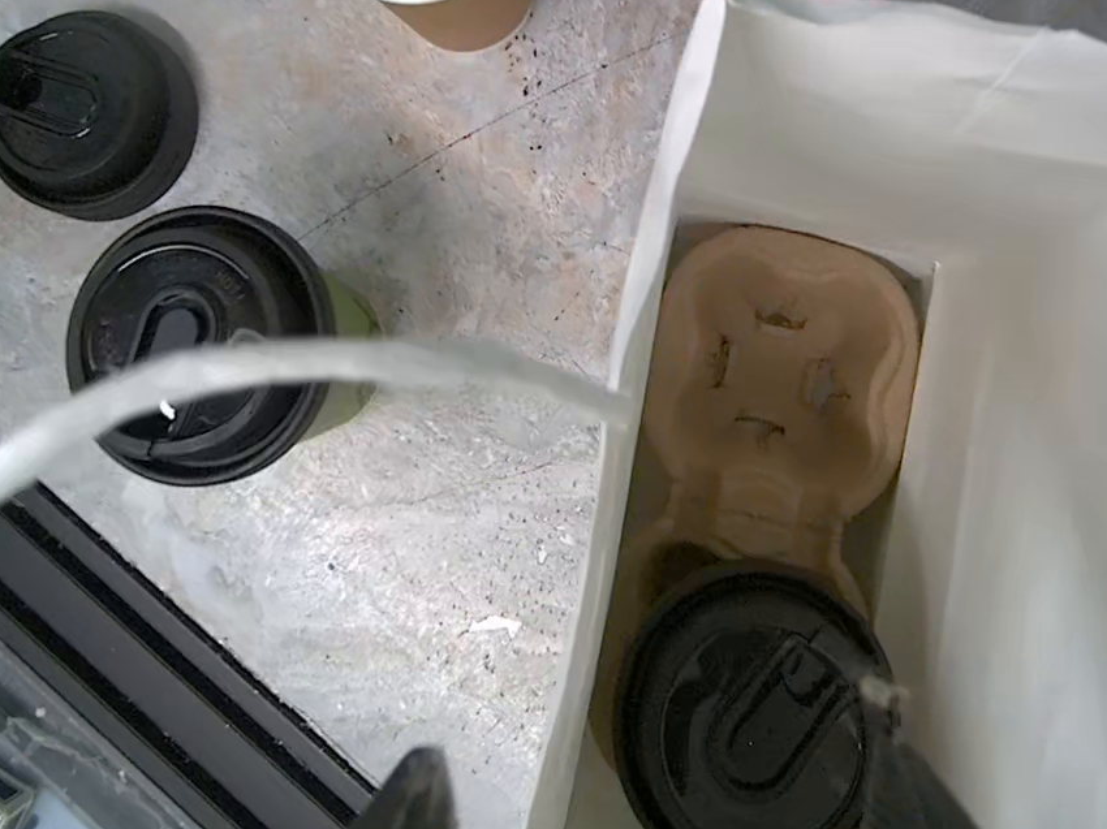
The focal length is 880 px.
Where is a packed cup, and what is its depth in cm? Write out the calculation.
Position in the image: (750, 724)
Edges: (617, 708), (868, 744)
Apparent span = √((868 − 617)² + (744 − 708)²) = 254 px
True span ≈ 7.4 cm
Distance = focal length × true span / apparent span = 880 × 7.4 / 254 = 25.6 cm
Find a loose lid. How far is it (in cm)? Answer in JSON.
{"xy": [84, 112], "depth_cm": 39.0}
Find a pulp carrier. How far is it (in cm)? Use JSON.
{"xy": [792, 353], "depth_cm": 36.1}
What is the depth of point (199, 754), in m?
0.395
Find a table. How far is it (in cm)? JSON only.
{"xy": [400, 557], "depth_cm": 39.7}
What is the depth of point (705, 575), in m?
0.279
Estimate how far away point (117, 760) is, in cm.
38.9
